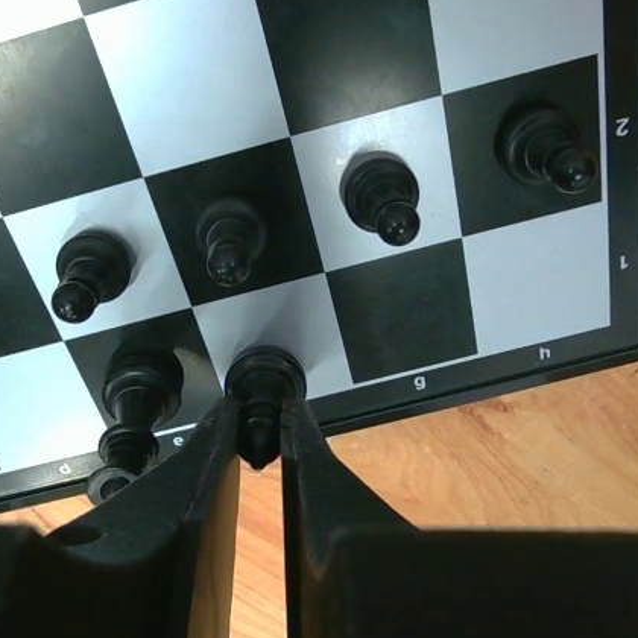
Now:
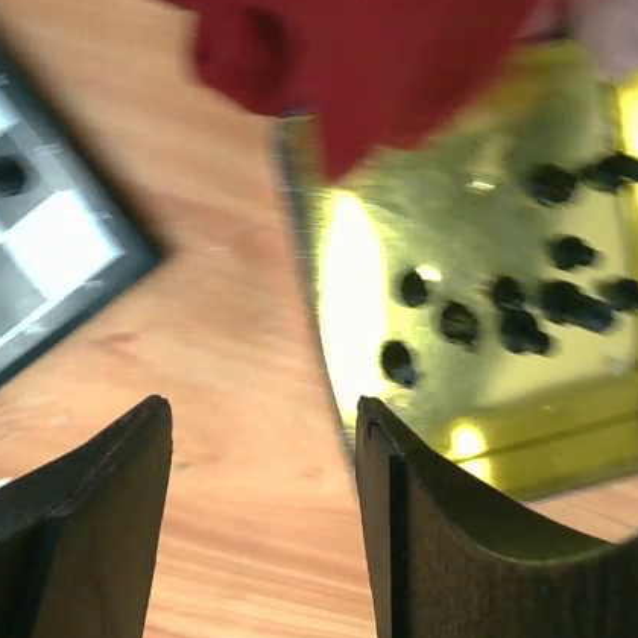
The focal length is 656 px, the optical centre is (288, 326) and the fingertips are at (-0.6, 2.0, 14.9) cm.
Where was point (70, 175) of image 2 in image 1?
[629, 185]
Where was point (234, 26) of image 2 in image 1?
out of view
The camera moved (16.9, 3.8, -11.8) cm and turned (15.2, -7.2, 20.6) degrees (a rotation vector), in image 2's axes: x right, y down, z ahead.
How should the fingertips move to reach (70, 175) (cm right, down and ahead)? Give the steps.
Match in image 1: (629, 185)
Lens distortion: small
Corrected for the turn = (629, 185) rotated by (-15.2, 7.2, -20.6) degrees = (677, 226)
Parallax in x = 677 − 70 = 607 px
Pixels from centre = 677 − 288 = 389 px
Depth = (focal length × move right − pixels from centre × move ahead) ÷ parallax = (656 × 16.9 − 389 × (-11.8)) ÷ 607 = (11086.4 − (-4590.2)) ÷ 607 = 15676.6 ÷ 607 = 25.8 cm
Right of the camera = (x − centre x) × depth ÷ focal length = (70 − 288) × 25.8 ÷ 656 = -8.6 cm
Down from the camera = (y − centre y) × depth ÷ focal length = (175 − 326) × 25.8 ÷ 656 = -5.9 cm
Offset = (right, down, depth) − fingertips = (-8.6, -5.9, 25.8) − (-0.6, 2.0, 14.9) = (-8.0, -7.9, 10.9) cm
Between the fingers? no
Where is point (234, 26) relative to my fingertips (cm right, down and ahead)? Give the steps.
Match in image 1: out of view, so can't triangulate
Estimated depth ≈ 22.3 cm
Right of the camera = (x − centre x) × depth ÷ focal length = (234 − 288) × 22.3 ÷ 656 = -1.8 cm
Down from the camera = (y − centre y) × depth ÷ focal length = (26 − 326) × 22.3 ÷ 656 = -10.2 cm
Offset = (right, down, depth) − fingertips = (-1.8, -10.2, 22.3) − (-0.6, 2.0, 14.9) = (-1.2, -12.2, 7.4) cm
Between the fingers? no
